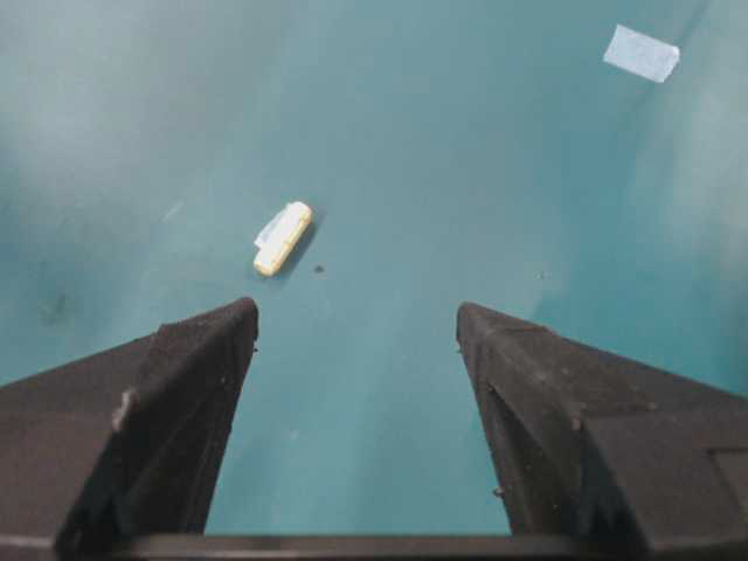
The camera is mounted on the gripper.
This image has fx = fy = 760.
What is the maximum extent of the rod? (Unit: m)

0.027 m.

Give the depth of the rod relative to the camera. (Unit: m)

0.240 m.

